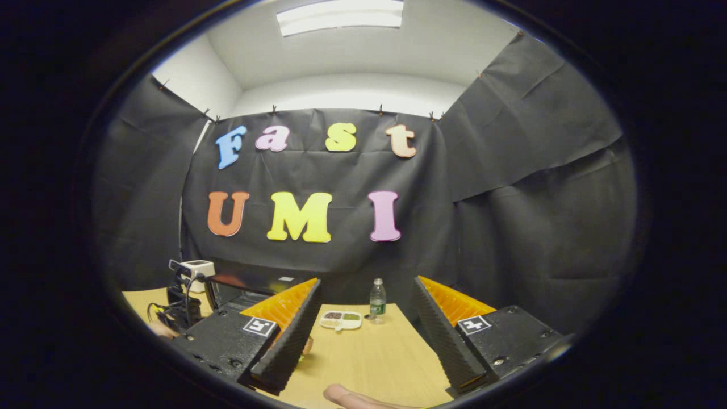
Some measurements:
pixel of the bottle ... (377, 301)
